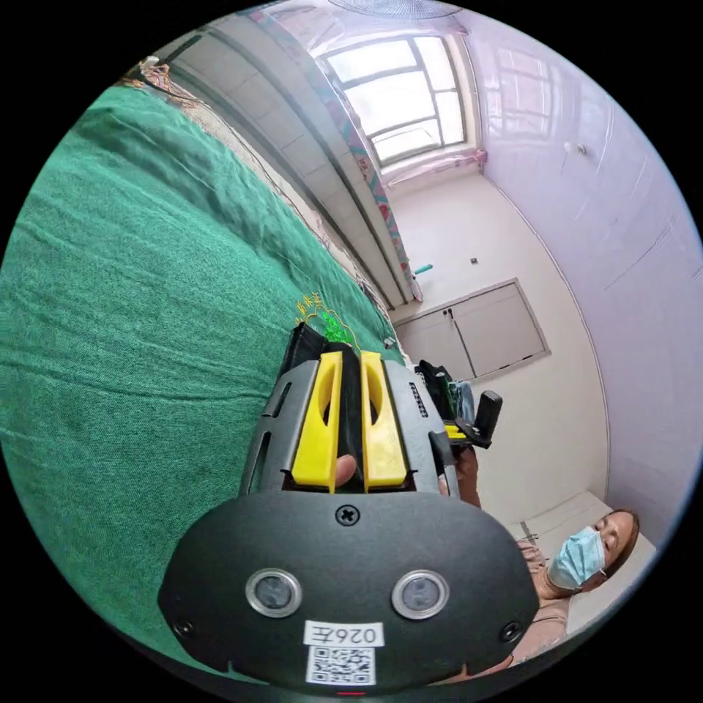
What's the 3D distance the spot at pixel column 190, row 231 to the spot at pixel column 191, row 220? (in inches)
0.9 inches
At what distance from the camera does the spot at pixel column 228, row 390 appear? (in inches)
6.5 inches
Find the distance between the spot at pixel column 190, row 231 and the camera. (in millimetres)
162 millimetres
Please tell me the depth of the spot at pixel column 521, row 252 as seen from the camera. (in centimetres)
226.9 centimetres
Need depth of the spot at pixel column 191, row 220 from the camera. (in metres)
0.166 metres
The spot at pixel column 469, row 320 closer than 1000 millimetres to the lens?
No
